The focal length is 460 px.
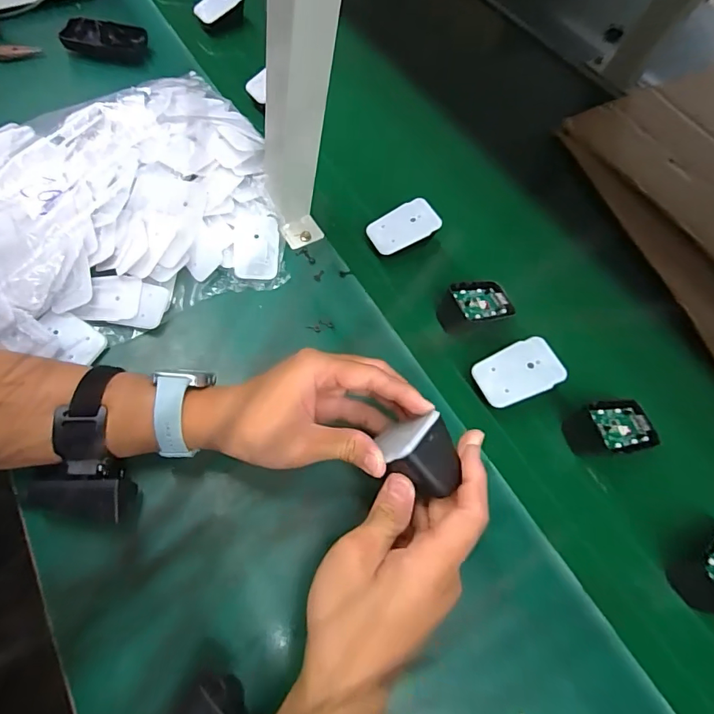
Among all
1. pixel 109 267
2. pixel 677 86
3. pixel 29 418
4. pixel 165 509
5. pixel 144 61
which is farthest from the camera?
pixel 677 86

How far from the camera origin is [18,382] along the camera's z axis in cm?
31.5

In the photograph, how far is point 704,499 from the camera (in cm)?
45.1

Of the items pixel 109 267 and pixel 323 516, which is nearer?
pixel 323 516

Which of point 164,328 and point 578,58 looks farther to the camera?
point 578,58

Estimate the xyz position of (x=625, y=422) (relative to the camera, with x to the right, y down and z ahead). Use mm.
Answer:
(219, 49, 440)

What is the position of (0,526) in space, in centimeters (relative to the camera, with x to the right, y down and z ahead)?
(-35.9, 16.8, 43.0)

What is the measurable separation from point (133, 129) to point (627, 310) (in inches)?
22.28

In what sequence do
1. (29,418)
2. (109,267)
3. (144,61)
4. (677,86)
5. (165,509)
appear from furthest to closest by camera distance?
(677,86) → (144,61) → (109,267) → (165,509) → (29,418)

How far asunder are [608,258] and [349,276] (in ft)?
0.971

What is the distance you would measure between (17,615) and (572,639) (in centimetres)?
45.0

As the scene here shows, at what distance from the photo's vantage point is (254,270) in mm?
444

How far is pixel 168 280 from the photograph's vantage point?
416 mm

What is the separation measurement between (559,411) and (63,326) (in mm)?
464

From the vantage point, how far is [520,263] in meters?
0.531

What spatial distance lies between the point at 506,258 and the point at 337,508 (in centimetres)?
33.3

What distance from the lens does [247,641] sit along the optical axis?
1.088ft

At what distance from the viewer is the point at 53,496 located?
31.8cm

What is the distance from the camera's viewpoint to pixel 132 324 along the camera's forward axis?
396 mm

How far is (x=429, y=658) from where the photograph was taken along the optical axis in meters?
0.356

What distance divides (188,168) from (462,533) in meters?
0.426

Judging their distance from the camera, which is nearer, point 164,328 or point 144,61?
point 164,328

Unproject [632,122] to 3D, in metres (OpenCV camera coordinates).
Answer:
(0.344, -0.306, 0.619)
